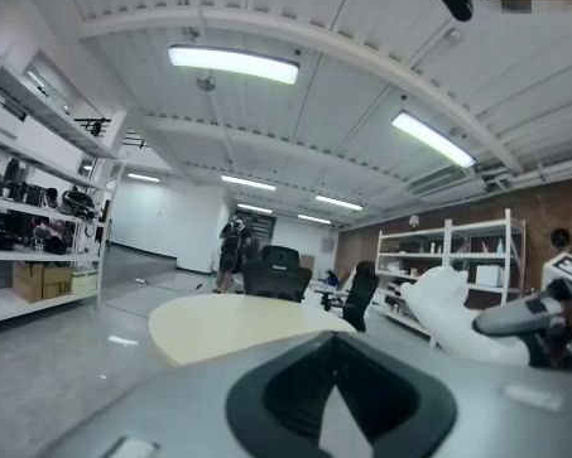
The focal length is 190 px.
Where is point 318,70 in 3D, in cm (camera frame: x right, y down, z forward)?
(22.9, -149.2, 149.1)

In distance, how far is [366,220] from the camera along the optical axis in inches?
186.13

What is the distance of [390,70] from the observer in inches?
42.39

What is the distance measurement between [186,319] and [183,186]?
15.534ft

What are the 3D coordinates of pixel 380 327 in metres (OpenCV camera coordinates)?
(1.547, 1.689, 2.701)

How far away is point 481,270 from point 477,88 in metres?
1.985

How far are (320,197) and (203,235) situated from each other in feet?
9.557

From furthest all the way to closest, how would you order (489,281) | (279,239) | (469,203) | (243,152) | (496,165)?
(279,239) > (243,152) > (469,203) > (496,165) > (489,281)

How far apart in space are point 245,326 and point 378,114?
2.325m

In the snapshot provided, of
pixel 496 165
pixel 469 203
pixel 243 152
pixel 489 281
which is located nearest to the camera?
pixel 489 281

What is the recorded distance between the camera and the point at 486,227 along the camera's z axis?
157.3 centimetres

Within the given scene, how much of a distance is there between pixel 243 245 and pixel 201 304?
8.713 ft

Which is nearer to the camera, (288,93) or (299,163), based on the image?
(288,93)

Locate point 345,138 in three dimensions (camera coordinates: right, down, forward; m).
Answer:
(0.773, -1.277, 2.422)

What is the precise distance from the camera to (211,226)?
4679 millimetres

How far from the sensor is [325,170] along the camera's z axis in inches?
137.72

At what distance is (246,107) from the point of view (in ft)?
7.421

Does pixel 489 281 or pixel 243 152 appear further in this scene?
pixel 243 152

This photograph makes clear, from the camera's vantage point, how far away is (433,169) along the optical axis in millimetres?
2395

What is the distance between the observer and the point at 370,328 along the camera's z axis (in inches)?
102.94

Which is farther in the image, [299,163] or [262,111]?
[299,163]

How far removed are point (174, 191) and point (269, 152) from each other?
9.423 ft

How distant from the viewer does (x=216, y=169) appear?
14.626 ft
